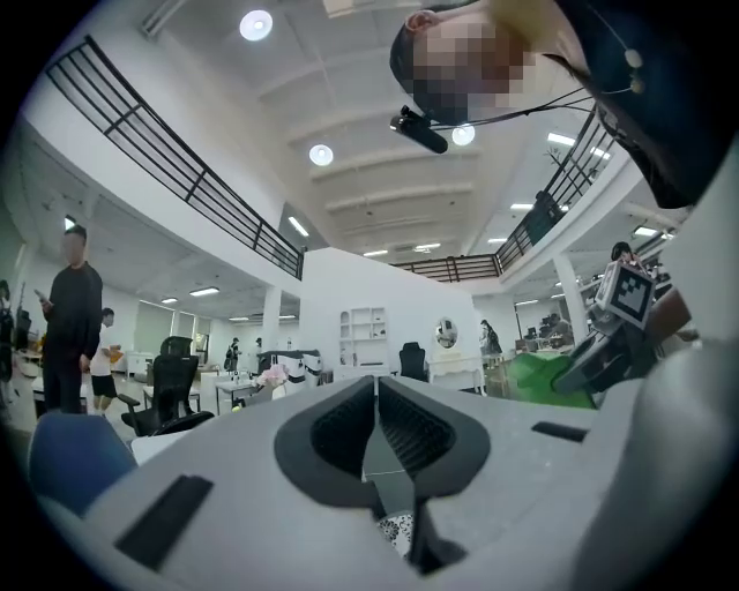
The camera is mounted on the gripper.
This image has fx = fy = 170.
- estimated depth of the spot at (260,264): 111.4 inches
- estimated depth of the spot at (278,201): 142.8 inches
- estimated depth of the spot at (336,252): 162.2 inches
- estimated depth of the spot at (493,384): 111.4 inches
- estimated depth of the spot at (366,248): 317.4 inches
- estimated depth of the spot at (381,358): 127.7 inches
